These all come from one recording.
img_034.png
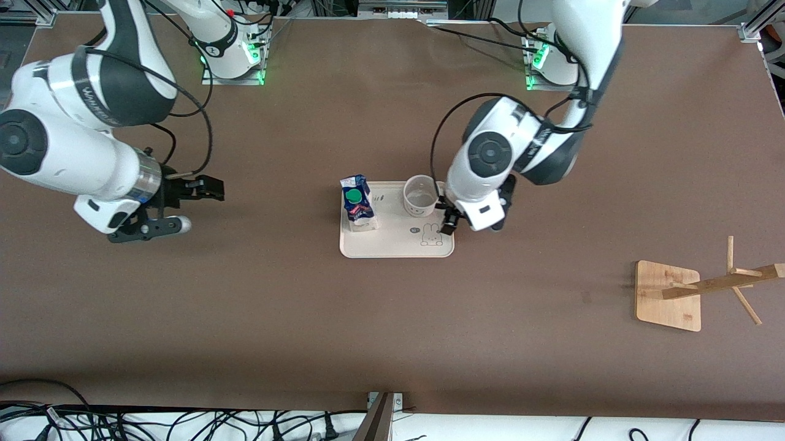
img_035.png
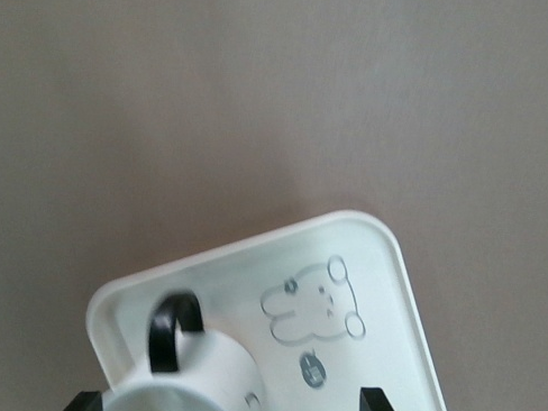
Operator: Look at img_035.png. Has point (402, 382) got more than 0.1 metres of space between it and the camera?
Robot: Yes.
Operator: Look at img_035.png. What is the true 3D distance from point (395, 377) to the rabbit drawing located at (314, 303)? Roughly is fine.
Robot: 0.08 metres.
